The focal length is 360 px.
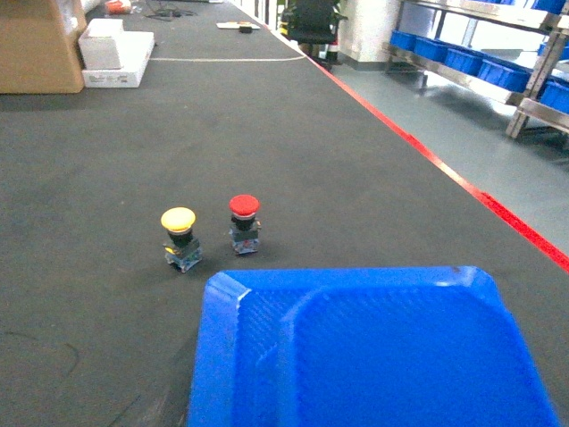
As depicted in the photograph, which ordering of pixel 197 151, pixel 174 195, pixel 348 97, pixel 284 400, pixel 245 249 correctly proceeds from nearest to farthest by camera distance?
1. pixel 284 400
2. pixel 245 249
3. pixel 174 195
4. pixel 197 151
5. pixel 348 97

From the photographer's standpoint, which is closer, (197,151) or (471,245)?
(471,245)

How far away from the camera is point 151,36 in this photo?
1387 millimetres

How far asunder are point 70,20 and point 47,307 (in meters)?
0.846

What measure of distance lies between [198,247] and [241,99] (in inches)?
25.96

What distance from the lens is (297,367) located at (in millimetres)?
155

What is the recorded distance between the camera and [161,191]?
62.2 centimetres

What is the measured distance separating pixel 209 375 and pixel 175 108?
2.812ft

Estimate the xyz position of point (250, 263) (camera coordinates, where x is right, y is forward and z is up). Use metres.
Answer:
(-0.046, 0.486, -0.068)

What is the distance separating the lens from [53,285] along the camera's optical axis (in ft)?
1.448

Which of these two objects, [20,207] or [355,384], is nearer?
[355,384]

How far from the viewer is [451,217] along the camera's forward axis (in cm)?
61.4

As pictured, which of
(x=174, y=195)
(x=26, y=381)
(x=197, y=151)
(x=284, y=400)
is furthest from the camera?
(x=197, y=151)

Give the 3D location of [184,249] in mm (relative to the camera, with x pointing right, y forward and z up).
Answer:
(-124, 447, -45)

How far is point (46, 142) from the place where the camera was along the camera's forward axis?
29.35 inches

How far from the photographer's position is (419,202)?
0.647 m

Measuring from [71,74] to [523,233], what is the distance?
1081mm

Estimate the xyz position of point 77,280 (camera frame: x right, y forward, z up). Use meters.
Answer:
(-0.258, 0.450, -0.083)

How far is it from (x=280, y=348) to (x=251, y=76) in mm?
1160

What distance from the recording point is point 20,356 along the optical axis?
1.193 feet

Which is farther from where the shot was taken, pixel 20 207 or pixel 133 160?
pixel 133 160

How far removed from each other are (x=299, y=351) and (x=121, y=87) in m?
1.070

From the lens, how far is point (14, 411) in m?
0.323
